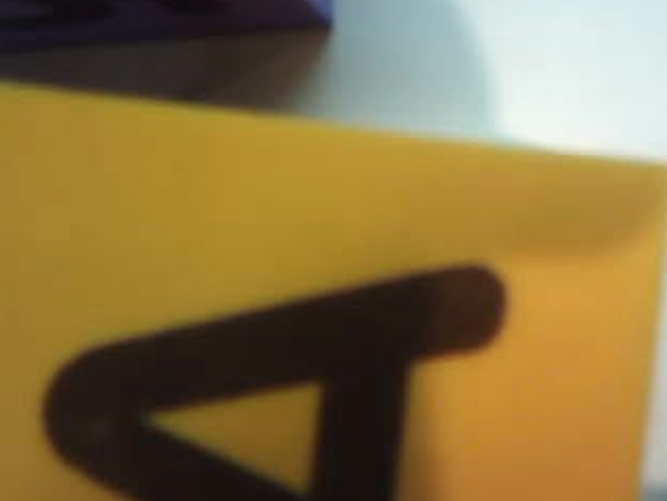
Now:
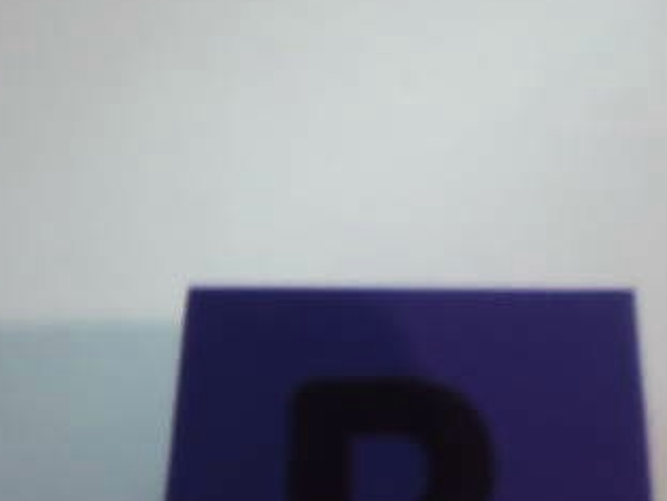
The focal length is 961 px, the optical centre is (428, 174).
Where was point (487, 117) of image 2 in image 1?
out of view
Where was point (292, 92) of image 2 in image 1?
out of view
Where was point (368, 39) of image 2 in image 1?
out of view
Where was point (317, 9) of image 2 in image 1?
out of view
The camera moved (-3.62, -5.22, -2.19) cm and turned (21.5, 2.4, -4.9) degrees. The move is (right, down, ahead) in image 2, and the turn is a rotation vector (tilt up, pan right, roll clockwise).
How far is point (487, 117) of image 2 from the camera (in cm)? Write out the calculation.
Same point in image 1: out of view, so can't triangulate
Depth ≈ 16.7 cm
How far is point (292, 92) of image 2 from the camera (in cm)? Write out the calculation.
Same point in image 1: out of view, so can't triangulate
Depth ≈ 16.9 cm
